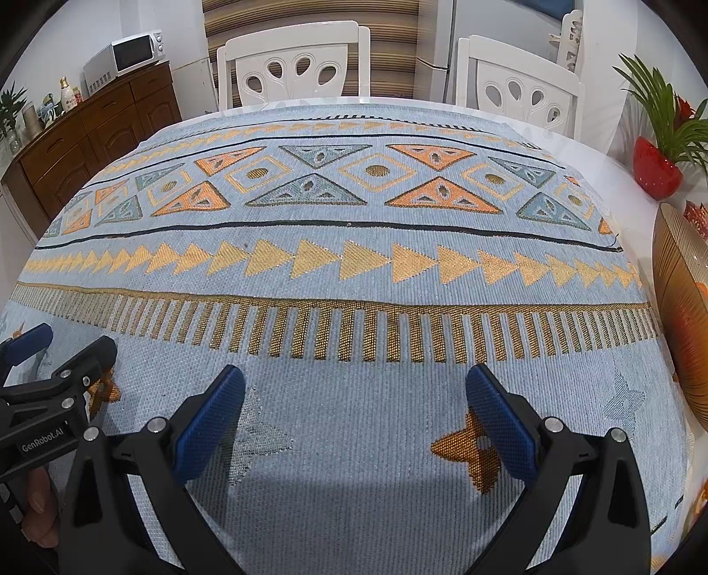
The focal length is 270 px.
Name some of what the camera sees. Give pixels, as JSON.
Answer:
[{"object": "amber ribbed bowl", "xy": [677, 283]}]

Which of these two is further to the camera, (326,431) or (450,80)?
(450,80)

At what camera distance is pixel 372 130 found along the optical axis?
0.24 m

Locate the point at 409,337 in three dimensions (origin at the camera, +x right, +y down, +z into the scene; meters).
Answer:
(0.025, 0.021, 0.121)

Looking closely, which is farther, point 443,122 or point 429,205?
point 443,122

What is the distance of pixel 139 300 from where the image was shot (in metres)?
0.13

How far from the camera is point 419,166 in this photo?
205mm

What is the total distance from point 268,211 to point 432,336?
13.3 centimetres

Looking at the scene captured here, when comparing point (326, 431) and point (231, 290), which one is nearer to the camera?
point (326, 431)

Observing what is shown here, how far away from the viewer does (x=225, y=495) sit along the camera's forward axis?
7.8 centimetres

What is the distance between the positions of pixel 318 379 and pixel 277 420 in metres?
0.03

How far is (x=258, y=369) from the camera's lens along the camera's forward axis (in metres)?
0.11

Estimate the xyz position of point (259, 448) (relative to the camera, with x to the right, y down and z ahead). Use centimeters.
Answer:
(-3.8, 6.3, 9.2)

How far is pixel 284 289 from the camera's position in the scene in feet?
0.45

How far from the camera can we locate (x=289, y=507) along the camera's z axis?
7.8 centimetres

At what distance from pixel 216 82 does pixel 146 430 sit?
2029 millimetres

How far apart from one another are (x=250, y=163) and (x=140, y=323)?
166 mm

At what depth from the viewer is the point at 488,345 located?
0.384ft
